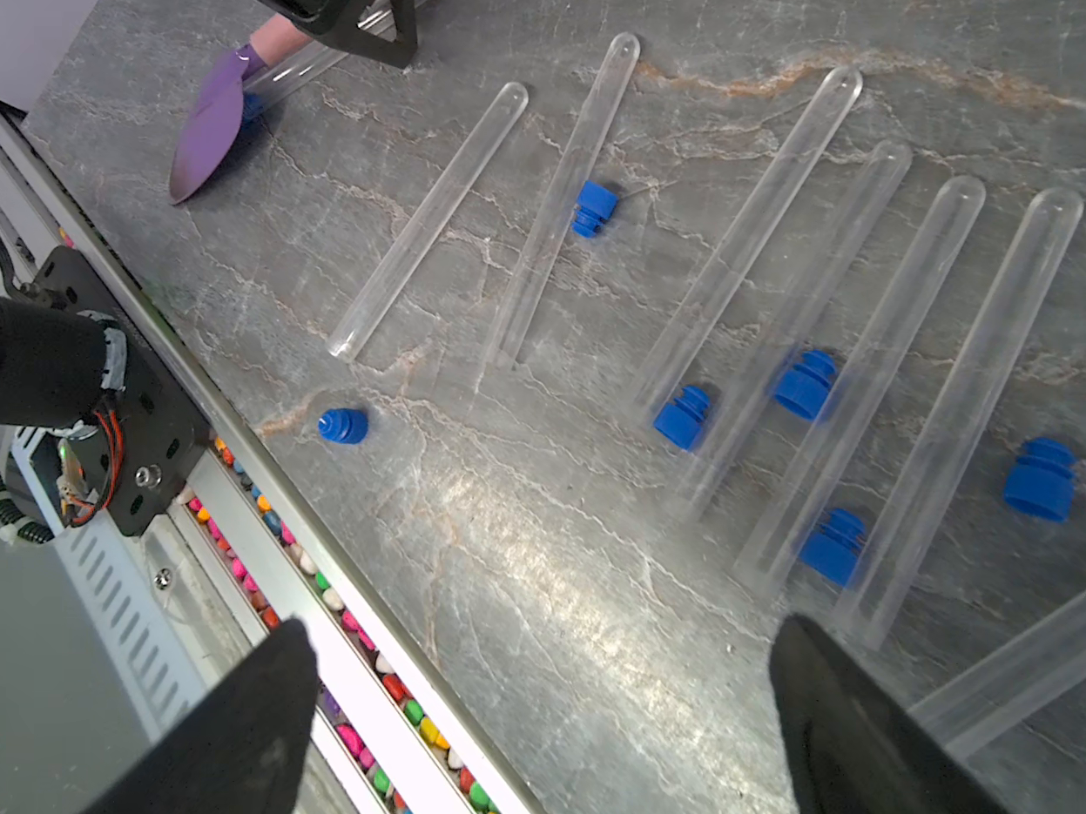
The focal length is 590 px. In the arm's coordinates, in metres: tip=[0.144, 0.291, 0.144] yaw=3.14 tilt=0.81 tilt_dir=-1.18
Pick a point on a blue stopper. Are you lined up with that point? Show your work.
Blue stopper: at (1043, 474)
Spot straight below the gripper: (679, 571)
Gap right in the image ≈ 0.110 m
Gap up in the image ≈ 0.030 m
Image right, in the arm's axes = (cos(yaw), sin(yaw)) = (cos(3.14), sin(3.14)) = (-1.000, 0.002)
Image up, in the arm's axes = (-sin(yaw), cos(yaw)) = (-0.002, -1.000)
Move = gap right * image right + gap up * image up = 0.110 * (-1.000, 0.002) + 0.030 * (-0.002, -1.000) = (-0.110, -0.030) m
Goal = tip + move = (0.144, 0.291) + (-0.110, -0.030) = (0.034, 0.261) m
Distance to move = sqrt((-0.110)^2 + (-0.030)^2) = 0.114 m
Lined up (within 0.02 m)? 0.114 >= 0.02, so no
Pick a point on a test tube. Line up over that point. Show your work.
Test tube: at (811, 478)
Spot straight below the gripper: (679, 571)
Gap right in the image ≈ 0.048 m
Gap up in the image ≈ 0.030 m
Image right, in the arm's axes = (cos(yaw), sin(yaw)) = (cos(3.14), sin(3.14)) = (-1.000, 0.002)
Image up, in the arm's axes = (-sin(yaw), cos(yaw)) = (-0.002, -1.000)
Move = gap right * image right + gap up * image up = 0.048 * (-1.000, 0.002) + 0.030 * (-0.002, -1.000) = (-0.048, -0.030) m
Goal = tip + move = (0.144, 0.291) + (-0.048, -0.030) = (0.096, 0.261) m
Distance to move = sqrt((-0.048)^2 + (-0.030)^2) = 0.057 m
Lined up before moving (within 0.02 m)? 0.057 >= 0.02, so no
